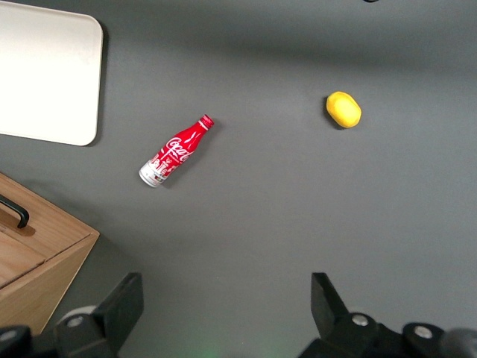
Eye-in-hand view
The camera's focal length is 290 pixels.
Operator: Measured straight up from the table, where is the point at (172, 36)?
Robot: around 0.0 inches
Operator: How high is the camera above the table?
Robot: around 25.0 inches
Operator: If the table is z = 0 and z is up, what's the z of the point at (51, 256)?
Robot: around 5.8 inches
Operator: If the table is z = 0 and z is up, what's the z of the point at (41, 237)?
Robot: around 4.4 inches
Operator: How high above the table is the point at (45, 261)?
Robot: around 6.5 inches
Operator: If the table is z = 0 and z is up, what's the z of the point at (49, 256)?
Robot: around 5.9 inches
